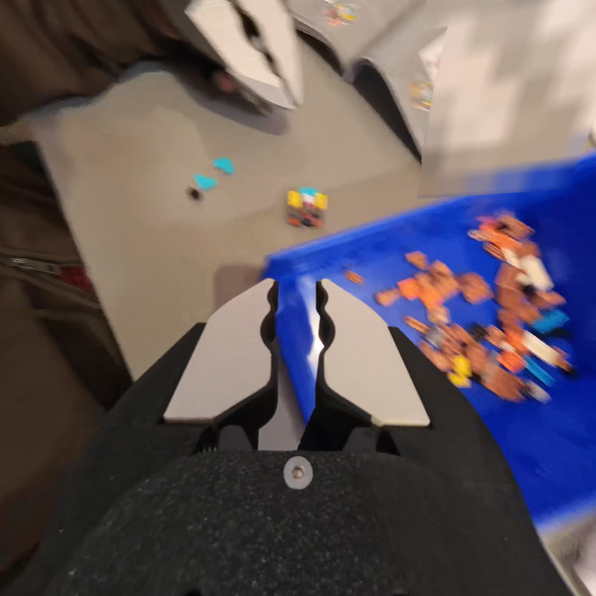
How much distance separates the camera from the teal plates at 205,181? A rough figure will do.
about 0.26 m

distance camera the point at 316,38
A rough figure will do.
about 0.28 m

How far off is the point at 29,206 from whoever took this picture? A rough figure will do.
about 0.24 m

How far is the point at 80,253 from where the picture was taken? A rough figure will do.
about 0.26 m

